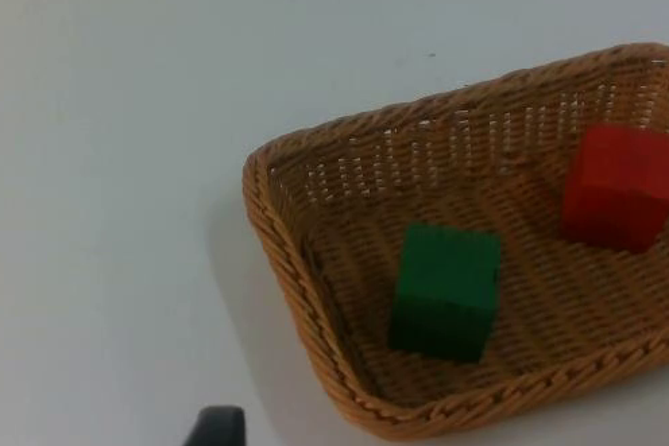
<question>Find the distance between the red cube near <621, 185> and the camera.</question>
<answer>17.4 inches</answer>
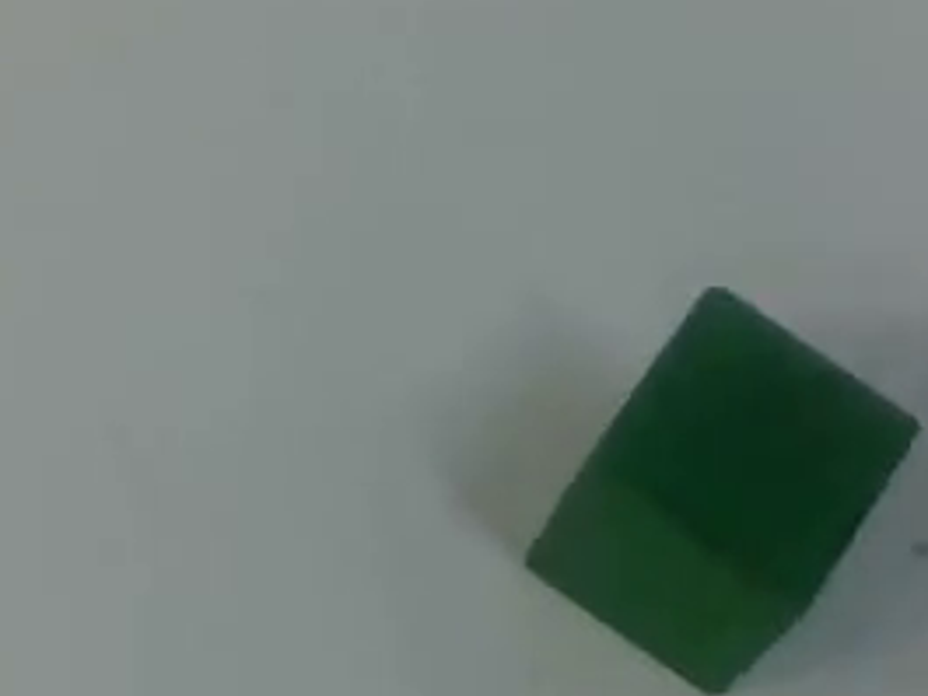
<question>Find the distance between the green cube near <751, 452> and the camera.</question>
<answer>15.6 inches</answer>
